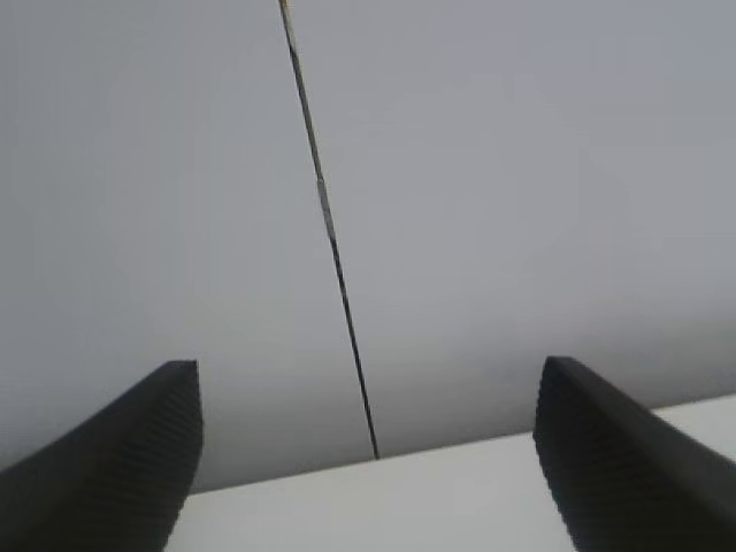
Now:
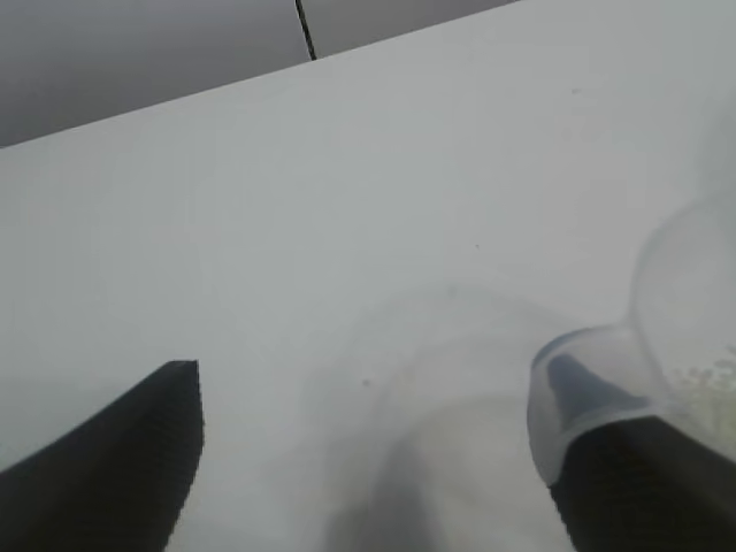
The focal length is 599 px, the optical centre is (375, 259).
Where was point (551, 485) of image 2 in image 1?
on the gripper
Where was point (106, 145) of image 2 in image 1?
[197, 536]
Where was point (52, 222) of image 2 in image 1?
out of view
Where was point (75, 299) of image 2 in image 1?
out of view
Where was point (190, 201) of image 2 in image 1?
out of view
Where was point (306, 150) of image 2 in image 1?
out of view
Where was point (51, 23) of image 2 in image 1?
hidden
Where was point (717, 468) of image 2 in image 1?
on the gripper
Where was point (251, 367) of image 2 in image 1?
out of view
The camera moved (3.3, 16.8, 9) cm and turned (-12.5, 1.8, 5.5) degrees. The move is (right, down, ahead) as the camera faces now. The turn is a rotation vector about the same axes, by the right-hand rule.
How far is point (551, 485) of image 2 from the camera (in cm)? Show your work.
In image 1: it moves with the camera, so can't triangulate
Depth by eye ≈ 11.6 cm
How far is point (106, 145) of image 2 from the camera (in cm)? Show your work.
In image 1: (197, 536)
Lens distortion: small
Corrected for the turn = (197, 536) rotated by (12.5, -1.8, -5.5) degrees = (210, 407)
Shift in y = 407 − 145 = 262 px
Pixels from centre = 407 − 259 = 148 px
Depth = (focal length × move down − pixels from centre × move ahead) ÷ shift = (599 × 16.8 − 148 × 9) ÷ 262 = (10063.2 − 1332) ÷ 262 = 8731.2 ÷ 262 = 33.3 cm
